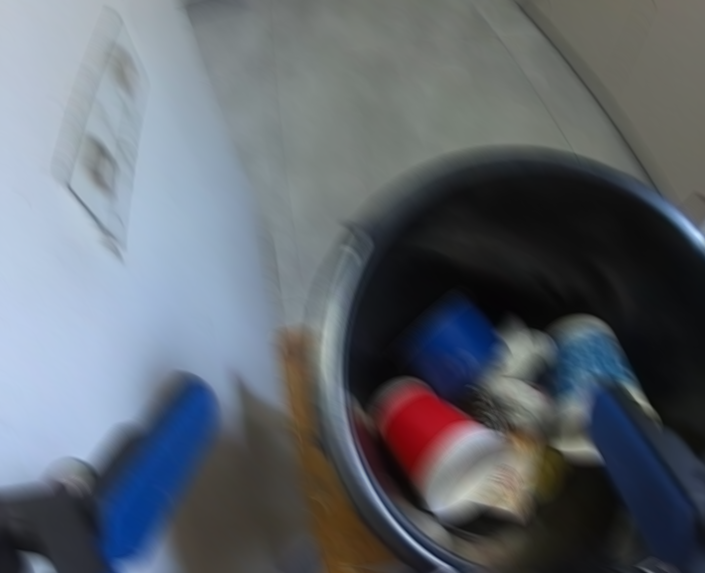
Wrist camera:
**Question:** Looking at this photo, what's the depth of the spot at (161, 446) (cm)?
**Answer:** The distance from the camera to the spot at (161, 446) is 8.7 cm.

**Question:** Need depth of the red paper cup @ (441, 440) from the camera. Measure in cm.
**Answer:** By my estimate, the red paper cup @ (441, 440) is 26.9 cm from the camera.

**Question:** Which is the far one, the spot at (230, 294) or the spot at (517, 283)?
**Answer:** In terms of distance to the camera, between the spot at (230, 294) and the spot at (517, 283) the larger belongs to the spot at (230, 294).

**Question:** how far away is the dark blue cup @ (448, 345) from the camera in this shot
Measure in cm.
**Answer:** The dark blue cup @ (448, 345) appears at a camera distance of 32.5 cm.

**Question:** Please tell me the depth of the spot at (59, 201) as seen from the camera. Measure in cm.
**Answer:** Looking through the camera, the spot at (59, 201) is about 20.3 cm away.

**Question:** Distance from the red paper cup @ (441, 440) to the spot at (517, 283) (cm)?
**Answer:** The straight-line distance between the spot at (517, 283) and the red paper cup @ (441, 440) is 14.5 cm.

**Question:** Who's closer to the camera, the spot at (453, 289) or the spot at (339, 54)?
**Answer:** Looking at the spot at (453, 289) and the spot at (339, 54), the camera sits closer to the spot at (453, 289).

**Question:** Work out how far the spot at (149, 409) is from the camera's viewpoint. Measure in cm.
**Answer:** In camera coordinates, the spot at (149, 409) has a depth of 26.9 cm.

